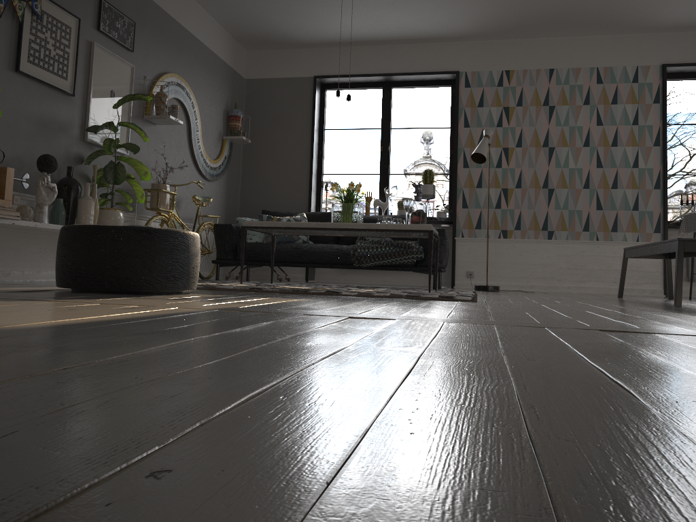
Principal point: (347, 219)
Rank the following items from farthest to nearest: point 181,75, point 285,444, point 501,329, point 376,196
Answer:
point 376,196
point 181,75
point 501,329
point 285,444

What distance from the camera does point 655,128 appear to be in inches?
268

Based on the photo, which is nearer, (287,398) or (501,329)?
(287,398)

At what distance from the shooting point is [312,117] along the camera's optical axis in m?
7.65

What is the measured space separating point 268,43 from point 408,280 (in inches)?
137

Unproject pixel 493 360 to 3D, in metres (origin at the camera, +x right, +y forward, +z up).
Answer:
(0.27, 1.12, -0.26)

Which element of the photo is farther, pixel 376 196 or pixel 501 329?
pixel 376 196

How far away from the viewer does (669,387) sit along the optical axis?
0.89m

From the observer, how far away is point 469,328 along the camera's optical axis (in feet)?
5.78

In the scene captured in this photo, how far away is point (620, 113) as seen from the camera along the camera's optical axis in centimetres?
690

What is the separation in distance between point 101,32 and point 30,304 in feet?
11.3

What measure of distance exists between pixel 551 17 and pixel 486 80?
1.03 meters

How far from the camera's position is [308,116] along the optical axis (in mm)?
7683

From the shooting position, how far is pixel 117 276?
2918 mm

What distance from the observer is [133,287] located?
2.94 meters

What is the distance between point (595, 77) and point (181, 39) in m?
4.67

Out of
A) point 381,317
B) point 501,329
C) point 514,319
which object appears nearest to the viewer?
point 501,329

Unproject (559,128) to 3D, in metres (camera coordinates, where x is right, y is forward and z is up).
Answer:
(2.47, 7.03, 1.07)

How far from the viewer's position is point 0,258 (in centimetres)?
390

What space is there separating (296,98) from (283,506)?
24.9 feet

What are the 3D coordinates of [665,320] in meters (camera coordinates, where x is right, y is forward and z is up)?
(1.31, 2.48, -0.42)

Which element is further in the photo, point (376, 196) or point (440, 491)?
point (376, 196)

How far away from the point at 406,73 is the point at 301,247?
9.48ft
